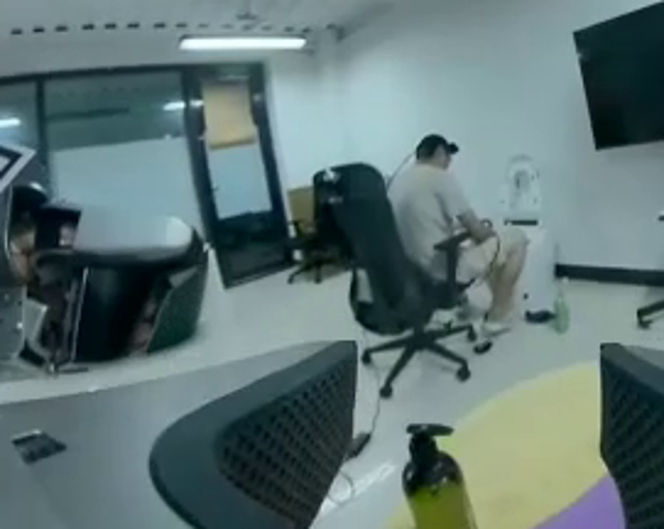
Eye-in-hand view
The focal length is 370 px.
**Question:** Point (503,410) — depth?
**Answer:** It's roughly 0.72 metres from the lens.

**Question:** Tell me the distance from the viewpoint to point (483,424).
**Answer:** The camera is 0.70 metres from point (483,424).

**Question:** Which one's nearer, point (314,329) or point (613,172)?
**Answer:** Point (613,172) is in front.

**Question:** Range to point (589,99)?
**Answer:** Estimated at 2.42 metres.

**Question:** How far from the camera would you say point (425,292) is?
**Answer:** It's about 2.61 metres away.

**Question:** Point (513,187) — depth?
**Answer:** I'd estimate 3.97 metres.

